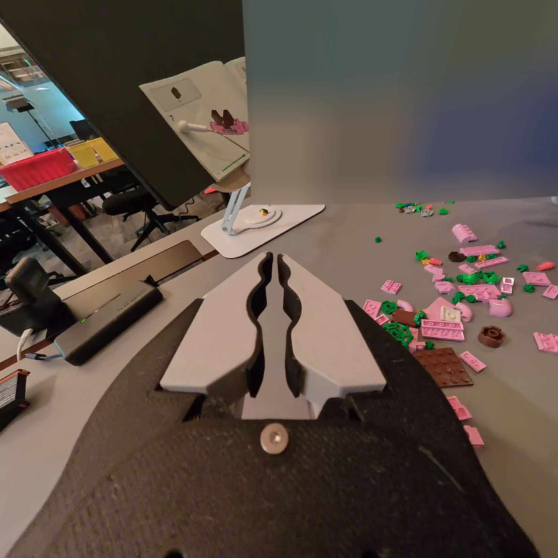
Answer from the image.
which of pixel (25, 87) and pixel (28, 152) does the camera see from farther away pixel (25, 87)
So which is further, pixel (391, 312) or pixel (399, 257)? pixel (399, 257)
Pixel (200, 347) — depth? 7.5 centimeters
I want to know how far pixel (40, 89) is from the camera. 438.6 centimeters
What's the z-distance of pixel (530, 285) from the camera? 23.0 centimeters
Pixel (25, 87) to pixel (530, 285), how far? 733.3 centimeters
